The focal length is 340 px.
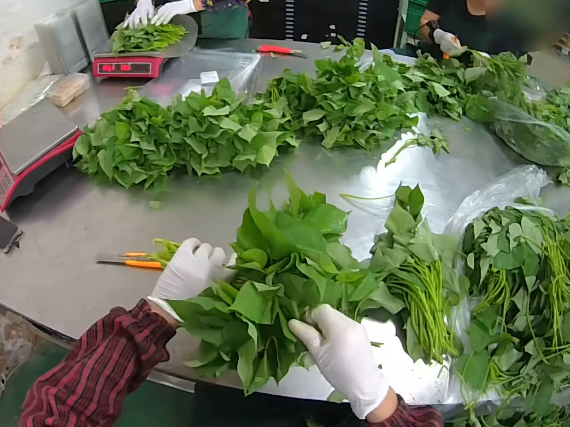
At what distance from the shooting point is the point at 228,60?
46.38 inches

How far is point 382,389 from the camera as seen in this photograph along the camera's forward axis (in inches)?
12.32

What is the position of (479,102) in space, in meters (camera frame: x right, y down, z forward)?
(0.679, -0.366, 0.969)

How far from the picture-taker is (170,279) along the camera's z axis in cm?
39.4

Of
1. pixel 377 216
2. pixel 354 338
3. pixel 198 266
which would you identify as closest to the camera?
pixel 354 338

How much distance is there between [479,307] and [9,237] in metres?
1.08

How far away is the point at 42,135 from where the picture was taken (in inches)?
28.14

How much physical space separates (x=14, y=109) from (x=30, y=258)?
813mm

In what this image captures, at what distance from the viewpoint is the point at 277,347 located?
347mm

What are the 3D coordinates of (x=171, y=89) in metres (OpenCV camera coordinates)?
(-0.389, -0.432, 1.062)

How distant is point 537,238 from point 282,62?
3.409 ft

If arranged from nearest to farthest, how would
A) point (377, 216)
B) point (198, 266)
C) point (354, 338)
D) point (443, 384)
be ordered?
point (354, 338), point (198, 266), point (443, 384), point (377, 216)

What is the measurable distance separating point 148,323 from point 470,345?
0.54 meters

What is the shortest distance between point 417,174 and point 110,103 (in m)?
1.16

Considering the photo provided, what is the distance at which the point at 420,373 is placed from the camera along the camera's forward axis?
1.684 ft

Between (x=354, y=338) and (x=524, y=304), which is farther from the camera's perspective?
(x=524, y=304)

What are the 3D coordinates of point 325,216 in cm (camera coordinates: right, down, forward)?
(5.6, 0.4, 45.7)

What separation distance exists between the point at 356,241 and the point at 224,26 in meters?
1.11

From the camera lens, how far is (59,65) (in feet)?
3.60

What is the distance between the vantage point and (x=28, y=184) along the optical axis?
69.9 centimetres

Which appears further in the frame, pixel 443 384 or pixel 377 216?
pixel 377 216

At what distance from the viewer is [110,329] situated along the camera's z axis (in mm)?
361
